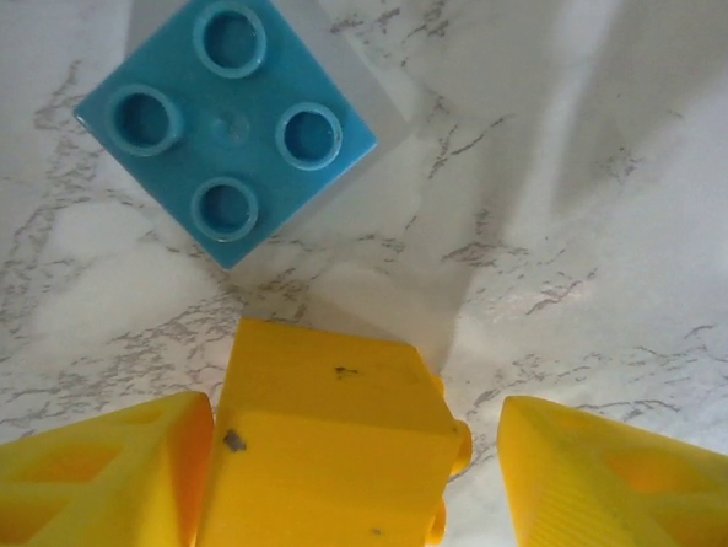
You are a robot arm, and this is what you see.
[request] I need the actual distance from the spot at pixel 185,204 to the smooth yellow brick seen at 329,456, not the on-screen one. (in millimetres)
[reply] approximately 44 mm
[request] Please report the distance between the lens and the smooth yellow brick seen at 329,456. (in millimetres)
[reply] approximately 74 mm
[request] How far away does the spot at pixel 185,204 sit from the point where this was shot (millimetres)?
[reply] approximately 70 mm
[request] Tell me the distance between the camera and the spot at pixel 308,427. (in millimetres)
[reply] approximately 72 mm
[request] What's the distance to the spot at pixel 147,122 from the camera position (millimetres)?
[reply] approximately 65 mm
